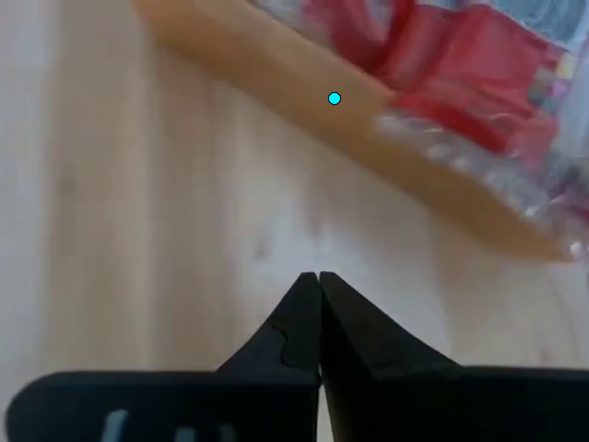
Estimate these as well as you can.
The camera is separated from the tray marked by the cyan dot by 174 mm.
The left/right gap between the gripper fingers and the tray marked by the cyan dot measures 16 mm right.
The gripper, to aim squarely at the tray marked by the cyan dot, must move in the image up.
